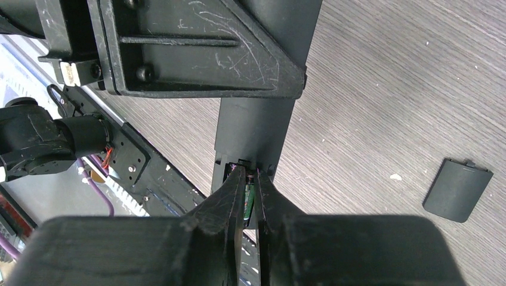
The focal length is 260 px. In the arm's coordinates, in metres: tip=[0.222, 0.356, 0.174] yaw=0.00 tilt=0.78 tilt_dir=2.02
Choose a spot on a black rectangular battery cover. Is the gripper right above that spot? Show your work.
Black rectangular battery cover: at (460, 182)
Where the gripper would land: (249, 173)
Gap right in the image ≈ 0.147 m
Gap up in the image ≈ -0.036 m
Image right, in the arm's axes = (cos(yaw), sin(yaw)) = (cos(0.00), sin(0.00)) = (1.000, 0.000)
Image up, in the arm's axes = (-sin(yaw), cos(yaw)) = (0.000, 1.000)
Move = gap right × image right + gap up × image up = 0.147 × (1.000, 0.000) + (-0.036) × (0.000, 1.000) = (0.147, -0.036) m
Target = tip + move = (0.222, 0.356) + (0.147, -0.036) = (0.369, 0.320) m
Length of the move = √(0.147² + (-0.036)²) = 0.151 m
Lined up (within 0.02 m)? 0.151 ≥ 0.02, so no
